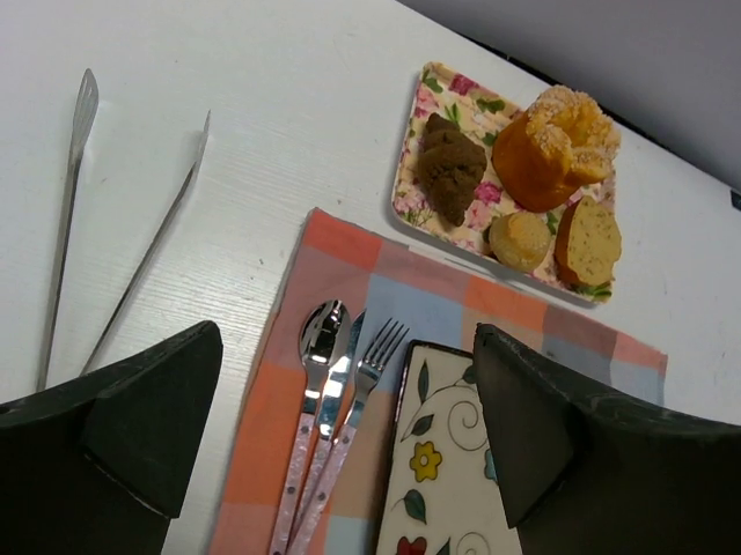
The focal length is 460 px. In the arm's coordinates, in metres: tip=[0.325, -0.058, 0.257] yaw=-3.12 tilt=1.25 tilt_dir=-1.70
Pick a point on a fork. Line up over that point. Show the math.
Fork: pixel (372, 364)
Going straight down, the gripper lands at: (230, 392)
Gap right in the picture ≈ 0.118 m
Gap up in the picture ≈ 0.028 m
Picture right, in the arm's axes = (cos(yaw), sin(yaw)) = (cos(-3.12), sin(-3.12)) = (-1.000, -0.022)
Picture up, in the arm's axes = (-sin(yaw), cos(yaw)) = (0.022, -1.000)
Move = gap right × picture right + gap up × picture up = 0.118 × (-1.000, -0.022) + 0.028 × (0.022, -1.000) = (-0.117, -0.031) m
Goal = tip + move = (0.325, -0.058) + (-0.117, -0.031) = (0.208, -0.089) m
Length of the move = √((-0.117)² + (-0.031)²) = 0.121 m
Lined up already (within 0.02 m)? 0.121 ≥ 0.02, so no
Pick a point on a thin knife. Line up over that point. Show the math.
Thin knife: pixel (191, 176)
Going straight down, the gripper lands at: (230, 392)
Gap right in the picture ≈ -0.052 m
Gap up in the picture ≈ 0.180 m
Picture right, in the arm's axes = (cos(yaw), sin(yaw)) = (cos(-3.12), sin(-3.12)) = (-1.000, -0.022)
Picture up, in the arm's axes = (-sin(yaw), cos(yaw)) = (0.022, -1.000)
Move = gap right × picture right + gap up × picture up = -0.052 × (-1.000, -0.022) + 0.180 × (0.022, -1.000) = (0.056, -0.179) m
Goal = tip + move = (0.325, -0.058) + (0.056, -0.179) = (0.381, -0.237) m
Length of the move = √(0.056² + (-0.179)²) = 0.188 m
Lined up already (within 0.02 m)? 0.188 ≥ 0.02, so no
